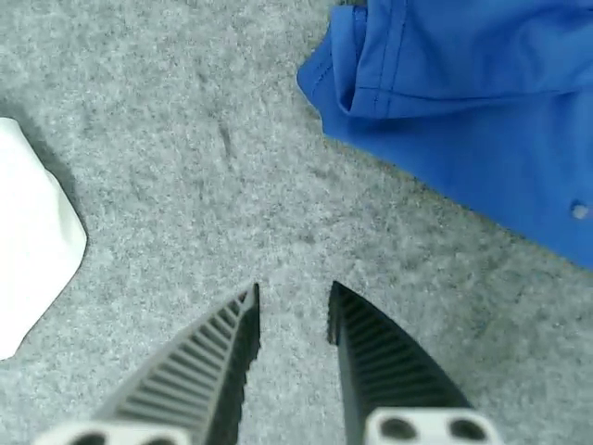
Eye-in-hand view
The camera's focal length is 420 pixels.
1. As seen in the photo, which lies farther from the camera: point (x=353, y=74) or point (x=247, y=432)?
point (x=247, y=432)
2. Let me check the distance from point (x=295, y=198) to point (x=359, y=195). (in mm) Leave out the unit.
36
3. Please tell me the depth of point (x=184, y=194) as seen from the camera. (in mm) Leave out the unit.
238
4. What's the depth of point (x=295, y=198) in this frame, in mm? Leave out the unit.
237
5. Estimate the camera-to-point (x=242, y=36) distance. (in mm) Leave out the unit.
222
